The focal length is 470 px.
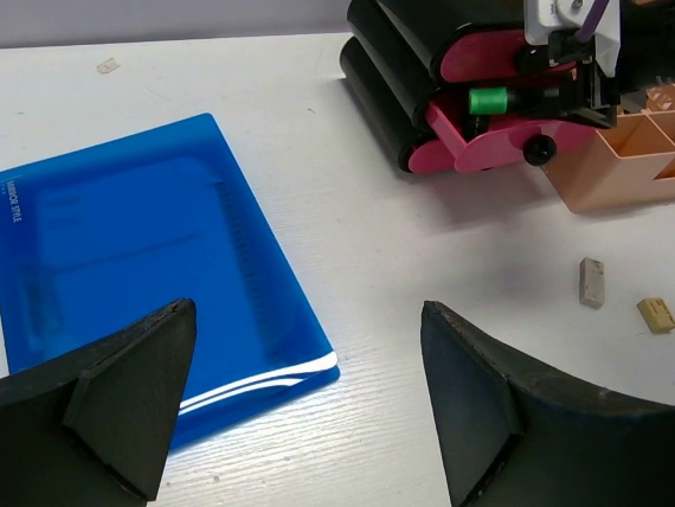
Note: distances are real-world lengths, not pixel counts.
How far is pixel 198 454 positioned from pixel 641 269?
1.607 ft

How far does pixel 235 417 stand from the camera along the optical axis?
1.184 ft

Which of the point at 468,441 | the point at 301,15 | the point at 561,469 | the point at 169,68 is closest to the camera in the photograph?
the point at 561,469

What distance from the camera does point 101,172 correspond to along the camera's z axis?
1.516ft

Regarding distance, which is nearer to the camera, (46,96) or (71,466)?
(71,466)

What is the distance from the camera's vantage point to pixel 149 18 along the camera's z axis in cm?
60.8

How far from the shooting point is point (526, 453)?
7.2cm

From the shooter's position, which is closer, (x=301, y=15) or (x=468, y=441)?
(x=468, y=441)

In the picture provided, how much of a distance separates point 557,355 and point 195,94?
502 millimetres

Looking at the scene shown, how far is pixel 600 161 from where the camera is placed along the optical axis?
503 mm

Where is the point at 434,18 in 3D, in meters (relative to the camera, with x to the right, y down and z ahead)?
(0.087, -0.212, 0.422)

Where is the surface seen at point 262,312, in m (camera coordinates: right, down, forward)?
(-0.066, 0.051, 0.405)

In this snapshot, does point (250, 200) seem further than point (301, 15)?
No

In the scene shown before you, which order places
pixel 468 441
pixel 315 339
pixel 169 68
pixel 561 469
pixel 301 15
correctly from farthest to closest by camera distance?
pixel 301 15, pixel 169 68, pixel 315 339, pixel 468 441, pixel 561 469

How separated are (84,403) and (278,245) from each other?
366 mm

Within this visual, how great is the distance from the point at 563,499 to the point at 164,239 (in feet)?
1.363

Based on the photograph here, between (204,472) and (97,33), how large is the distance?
566 millimetres

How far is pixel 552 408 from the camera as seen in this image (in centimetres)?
6.5

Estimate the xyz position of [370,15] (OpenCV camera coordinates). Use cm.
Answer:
(3.6, -26.5, 52.0)

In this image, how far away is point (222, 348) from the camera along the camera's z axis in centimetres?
38.1

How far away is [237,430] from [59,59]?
1.705 feet

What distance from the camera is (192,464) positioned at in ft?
1.119

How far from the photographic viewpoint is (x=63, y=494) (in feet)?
0.243
